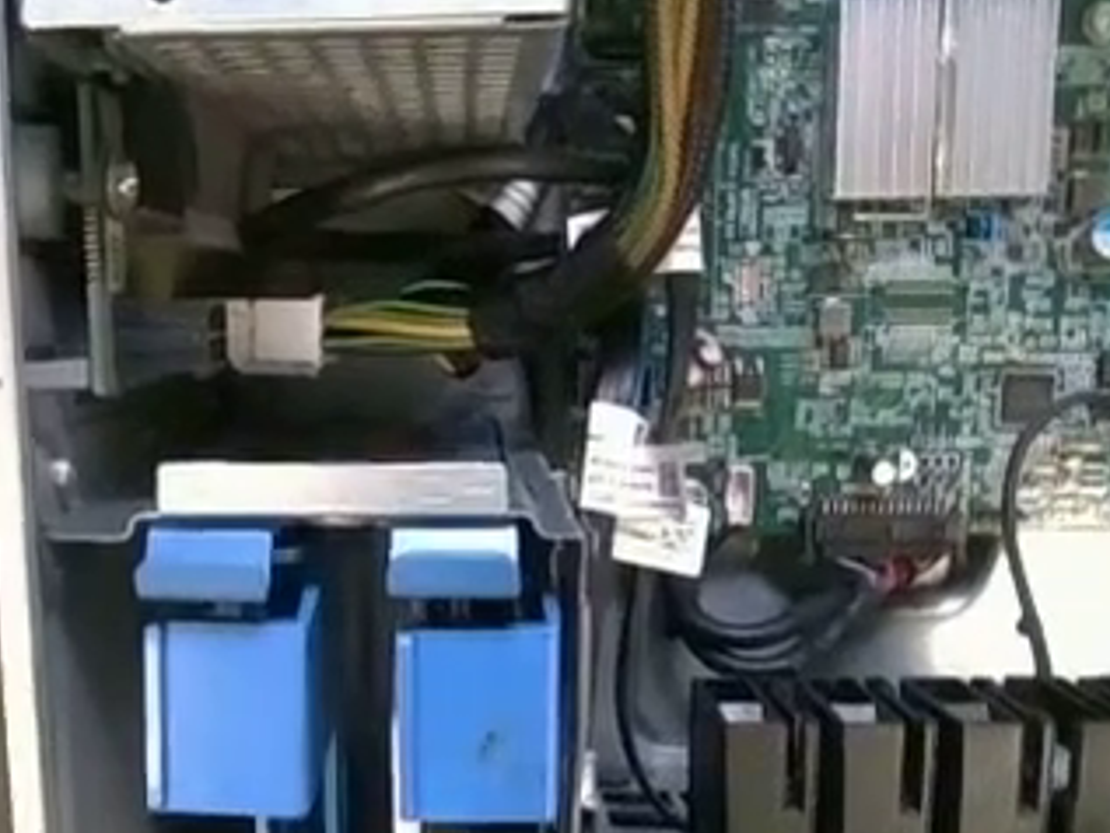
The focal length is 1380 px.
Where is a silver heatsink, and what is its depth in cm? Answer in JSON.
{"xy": [943, 85], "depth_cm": 28.2}
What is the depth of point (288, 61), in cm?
17.8
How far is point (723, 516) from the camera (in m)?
0.31
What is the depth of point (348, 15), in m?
0.16
